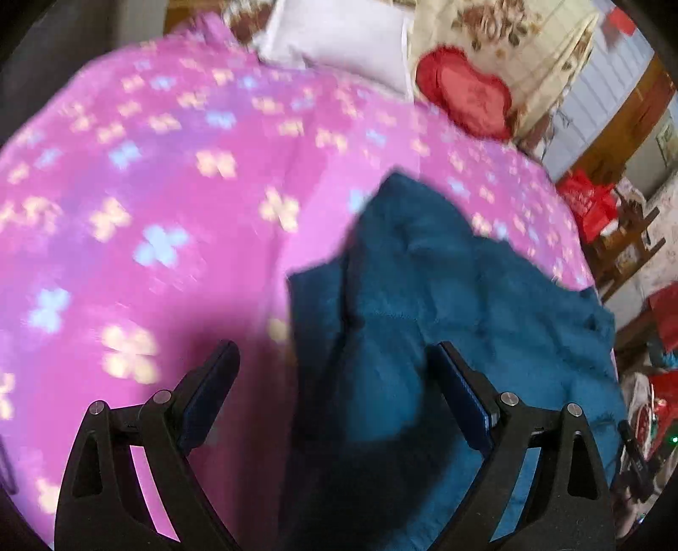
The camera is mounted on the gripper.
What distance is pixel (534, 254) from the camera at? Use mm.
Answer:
376 millimetres
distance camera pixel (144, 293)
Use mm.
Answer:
142 millimetres
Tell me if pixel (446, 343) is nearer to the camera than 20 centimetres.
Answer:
yes
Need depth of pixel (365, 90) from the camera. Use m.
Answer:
0.489 metres
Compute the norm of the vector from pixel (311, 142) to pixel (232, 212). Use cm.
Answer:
15.1 centimetres
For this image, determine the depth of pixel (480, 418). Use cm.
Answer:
6.3 centimetres
